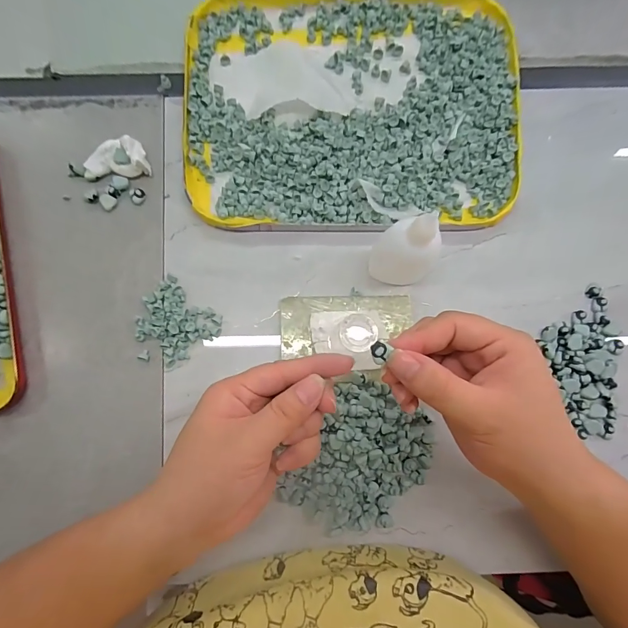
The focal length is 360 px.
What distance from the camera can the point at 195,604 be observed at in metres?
0.216

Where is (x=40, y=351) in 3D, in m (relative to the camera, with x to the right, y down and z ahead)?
(-0.222, 0.032, 0.281)

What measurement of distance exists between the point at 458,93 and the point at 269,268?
0.214 meters

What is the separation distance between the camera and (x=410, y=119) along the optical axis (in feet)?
1.040

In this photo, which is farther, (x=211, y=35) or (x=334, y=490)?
(x=211, y=35)

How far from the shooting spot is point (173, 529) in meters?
0.168

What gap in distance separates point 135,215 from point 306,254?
145 mm

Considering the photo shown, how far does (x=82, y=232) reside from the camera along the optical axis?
0.981 ft

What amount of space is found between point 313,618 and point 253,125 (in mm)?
363

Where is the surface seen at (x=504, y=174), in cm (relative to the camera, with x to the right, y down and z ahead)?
(15.5, -11.2, 31.9)

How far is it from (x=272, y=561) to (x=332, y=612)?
0.062 m

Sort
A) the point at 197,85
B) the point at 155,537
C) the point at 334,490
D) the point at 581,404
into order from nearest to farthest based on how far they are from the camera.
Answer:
the point at 155,537 < the point at 334,490 < the point at 581,404 < the point at 197,85

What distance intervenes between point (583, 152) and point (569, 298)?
133 mm

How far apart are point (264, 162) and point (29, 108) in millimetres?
211

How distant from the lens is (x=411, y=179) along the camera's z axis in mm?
305

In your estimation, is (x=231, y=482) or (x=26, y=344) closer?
(x=231, y=482)

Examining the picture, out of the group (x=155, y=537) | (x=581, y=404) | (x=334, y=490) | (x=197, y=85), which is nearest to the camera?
(x=155, y=537)

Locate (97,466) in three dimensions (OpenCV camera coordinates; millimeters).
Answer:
(-170, 120, 264)

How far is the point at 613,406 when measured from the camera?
28.9 cm

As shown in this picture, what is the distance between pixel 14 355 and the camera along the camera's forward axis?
26.4 centimetres

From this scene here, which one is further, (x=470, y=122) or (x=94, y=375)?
(x=470, y=122)

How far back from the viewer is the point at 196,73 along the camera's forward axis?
32.4cm

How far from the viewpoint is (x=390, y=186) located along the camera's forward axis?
0.993 ft
